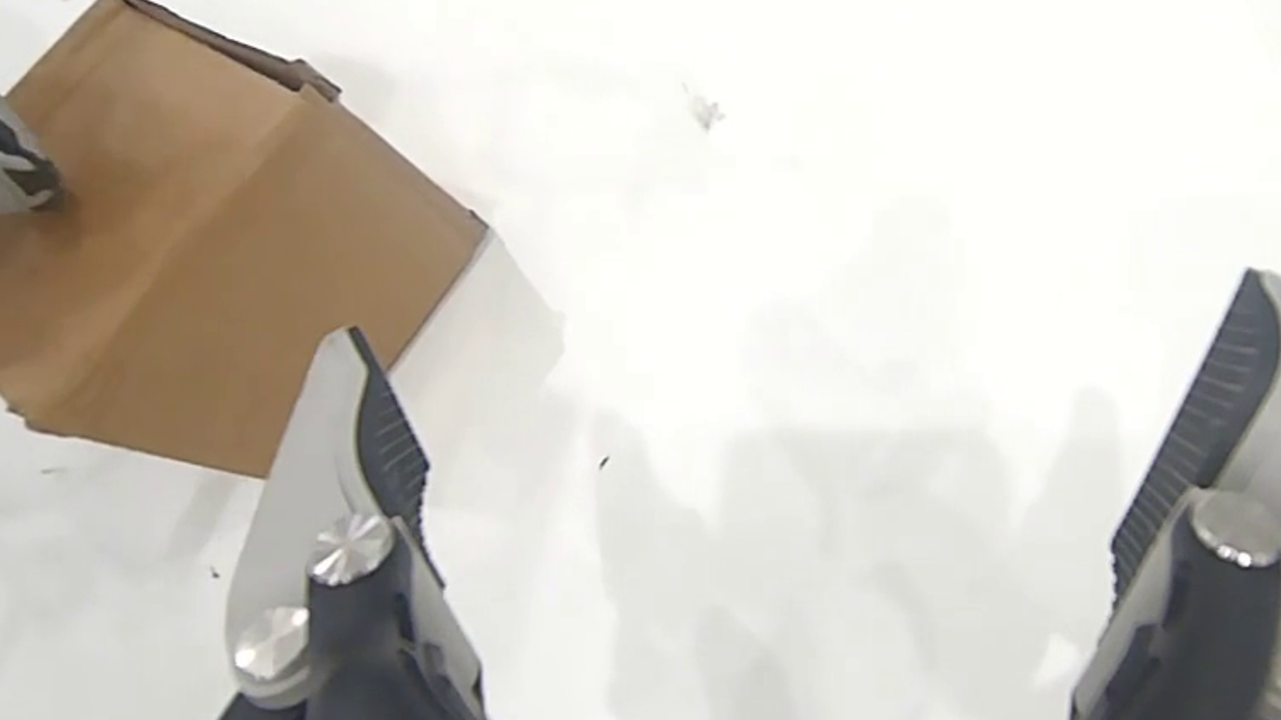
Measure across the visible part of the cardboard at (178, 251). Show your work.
Physical size ~ 8.5 cm
Edges: (30, 423), (326, 82)
Size in pixels = sqrt((326 - 30)**2 + (423 - 82)**2) = 452 px
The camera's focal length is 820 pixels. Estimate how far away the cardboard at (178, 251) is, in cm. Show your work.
Distance from the camera = focal length * physical size / size in pixels = 820 * 8.5 / 452 = 15.4 cm
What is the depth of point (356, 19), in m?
0.280
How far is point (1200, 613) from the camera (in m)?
0.067
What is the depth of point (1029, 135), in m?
0.228
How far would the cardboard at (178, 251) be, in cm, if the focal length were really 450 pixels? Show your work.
Distance from the camera = focal length * physical size / size in pixels = 450 * 8.5 / 452 = 8.5 cm
